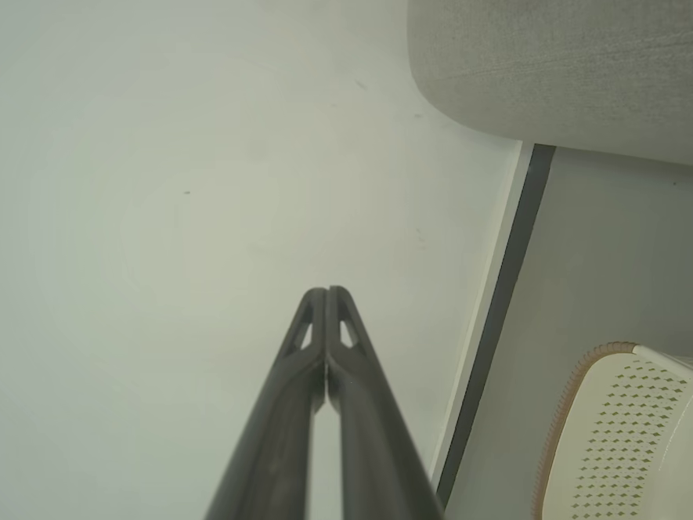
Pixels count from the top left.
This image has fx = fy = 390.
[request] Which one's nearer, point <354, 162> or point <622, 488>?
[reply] point <622, 488>
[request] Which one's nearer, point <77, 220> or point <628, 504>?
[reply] point <628, 504>
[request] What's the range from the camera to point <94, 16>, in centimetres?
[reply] 46.4 cm
